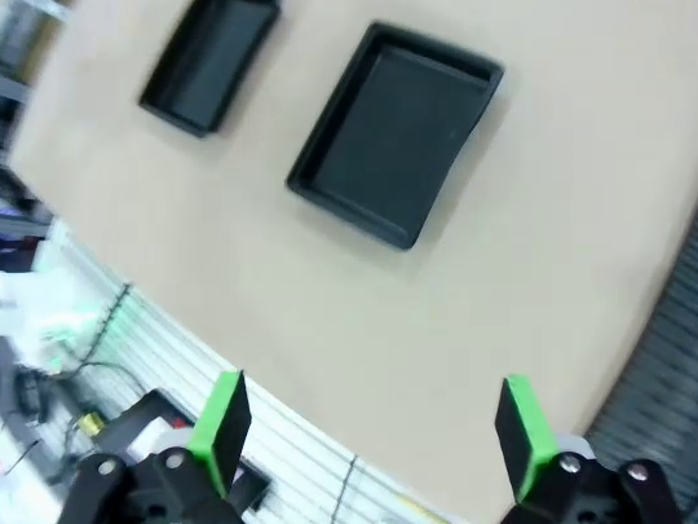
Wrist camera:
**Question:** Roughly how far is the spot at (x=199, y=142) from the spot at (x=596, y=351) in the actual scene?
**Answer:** 47.1 cm

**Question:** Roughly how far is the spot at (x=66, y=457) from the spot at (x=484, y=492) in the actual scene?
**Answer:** 83.2 cm

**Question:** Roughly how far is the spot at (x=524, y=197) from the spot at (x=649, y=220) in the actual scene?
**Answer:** 11.8 cm

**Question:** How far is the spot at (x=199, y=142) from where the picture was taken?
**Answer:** 51.0 cm

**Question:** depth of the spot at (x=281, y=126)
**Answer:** 47.3 cm

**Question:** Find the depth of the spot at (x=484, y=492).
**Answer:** 38.4 cm

